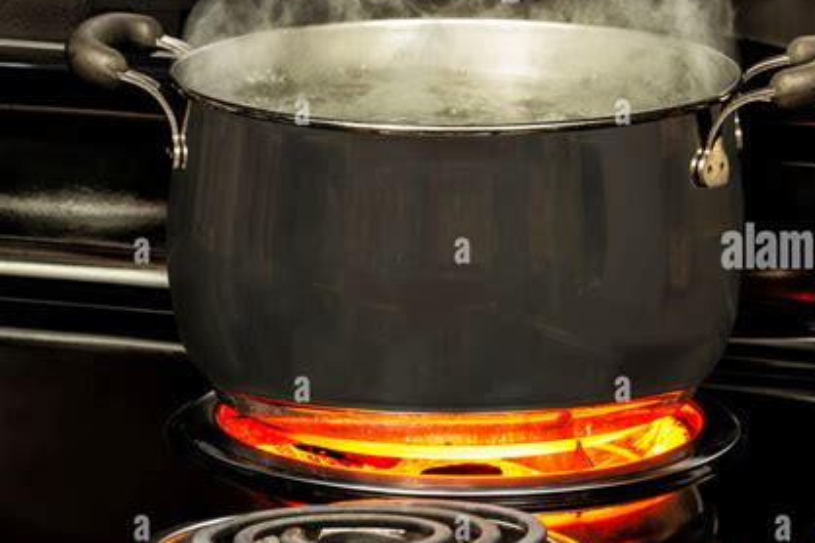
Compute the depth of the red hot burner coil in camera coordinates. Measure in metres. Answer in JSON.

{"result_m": 1.63}

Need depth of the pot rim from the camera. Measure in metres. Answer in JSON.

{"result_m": 1.57}

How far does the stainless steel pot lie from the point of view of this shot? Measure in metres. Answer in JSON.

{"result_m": 1.58}

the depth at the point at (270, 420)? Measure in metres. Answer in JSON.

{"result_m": 1.66}

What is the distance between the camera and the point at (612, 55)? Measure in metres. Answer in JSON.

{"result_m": 1.74}

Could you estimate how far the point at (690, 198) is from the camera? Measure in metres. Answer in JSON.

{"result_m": 1.63}

